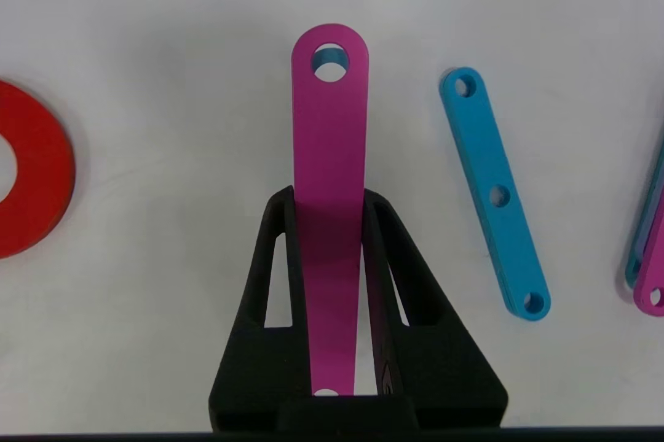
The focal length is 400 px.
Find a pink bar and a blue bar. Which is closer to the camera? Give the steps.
Pink bar: pixel (330, 154), depth ~ 10.8 cm
Blue bar: pixel (494, 196), depth ~ 17.8 cm
Depths: 10.8 < 17.8
Closer to the camera: pink bar
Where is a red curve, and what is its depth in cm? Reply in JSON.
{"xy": [44, 174], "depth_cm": 15.0}
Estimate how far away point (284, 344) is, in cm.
7.5
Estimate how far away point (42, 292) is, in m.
0.15
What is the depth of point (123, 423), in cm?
15.5
